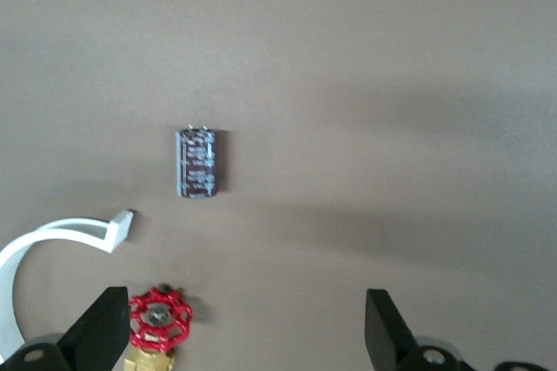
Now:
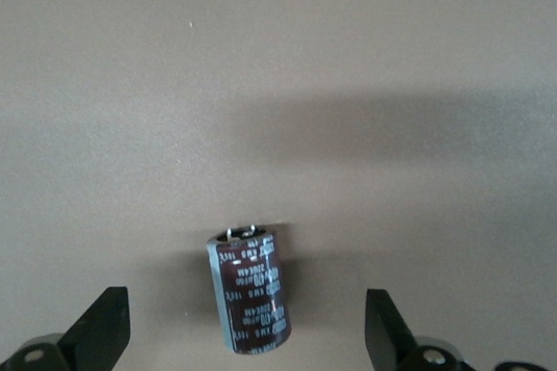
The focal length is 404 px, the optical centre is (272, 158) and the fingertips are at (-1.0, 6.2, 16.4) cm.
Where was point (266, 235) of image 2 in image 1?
[211, 132]
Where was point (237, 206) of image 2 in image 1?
[201, 115]
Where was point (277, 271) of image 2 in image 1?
[214, 154]
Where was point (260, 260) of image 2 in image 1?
[203, 145]
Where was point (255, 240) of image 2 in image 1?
[202, 133]
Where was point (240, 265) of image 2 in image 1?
[191, 144]
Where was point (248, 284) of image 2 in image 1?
[194, 157]
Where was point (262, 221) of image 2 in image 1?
[213, 126]
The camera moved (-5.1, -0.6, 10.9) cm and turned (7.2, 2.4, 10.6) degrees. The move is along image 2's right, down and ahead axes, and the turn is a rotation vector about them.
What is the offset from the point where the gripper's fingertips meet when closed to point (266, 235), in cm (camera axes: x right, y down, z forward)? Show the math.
Same point in image 1: (211, 132)
Lens distortion: small
With the camera's turn undone = (211, 132) rotated by (-7.2, -2.4, -10.6) degrees = (194, 196)
Shift in x = 194 - 266 = -72 px
Pixels from centre = 194 - 272 = -78 px
Depth = (focal length * move right - pixels from centre * move ahead) / shift = (404 * (-5.1) - (-78) * 10.9) / (-72) = (-2060.4 - (-850.2)) / (-72) = -1210.2 / (-72) = 16.8 cm
Right of the camera = (x - centre x) * depth / focal length = (266 - 272) * 16.8 / 404 = -0.2 cm
Down from the camera = (y - centre y) * depth / focal length = (235 - 158) * 16.8 / 404 = 3.2 cm
Offset = (right, down, depth) - fingertips = (-0.2, 3.2, 16.8) - (-1.0, 6.2, 16.4) = (0.8, -3.0, 0.4) cm
Between the fingers? no
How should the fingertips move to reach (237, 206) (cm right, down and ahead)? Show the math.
Same point in image 1: (201, 115)
Lens distortion: small
With the camera's turn undone = (201, 115) rotated by (-7.2, -2.4, -10.6) degrees = (182, 181)
Shift in x = 182 - 237 = -55 px
Pixels from centre = 182 - 272 = -90 px
Depth = (focal length * move right - pixels from centre * move ahead) / shift = (404 * (-5.1) - (-90) * 10.9) / (-55) = (-2060.4 - (-981)) / (-55) = -1079.4 / (-55) = 19.6 cm
Right of the camera = (x - centre x) * depth / focal length = (237 - 272) * 19.6 / 404 = -1.7 cm
Down from the camera = (y - centre y) * depth / focal length = (206 - 158) * 19.6 / 404 = 2.3 cm
Offset = (right, down, depth) - fingertips = (-1.7, 2.3, 19.6) - (-1.0, 6.2, 16.4) = (-0.7, -3.9, 3.2) cm
Between the fingers? no
